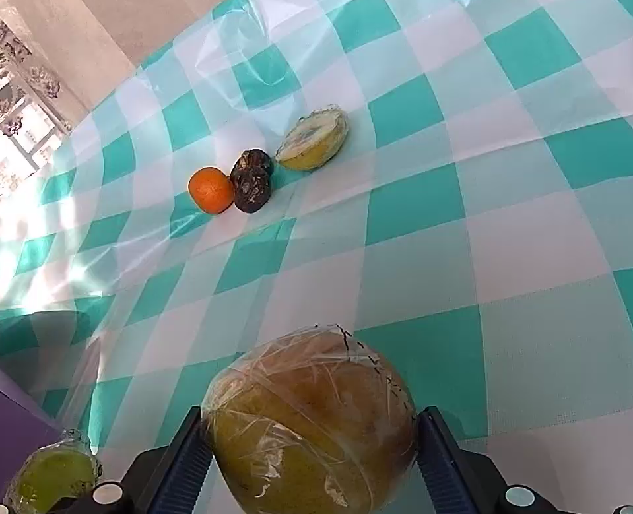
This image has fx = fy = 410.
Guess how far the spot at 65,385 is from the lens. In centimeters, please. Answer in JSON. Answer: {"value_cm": 31.1}
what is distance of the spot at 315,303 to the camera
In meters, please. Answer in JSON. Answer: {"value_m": 0.205}
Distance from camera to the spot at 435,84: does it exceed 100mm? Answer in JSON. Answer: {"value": true}
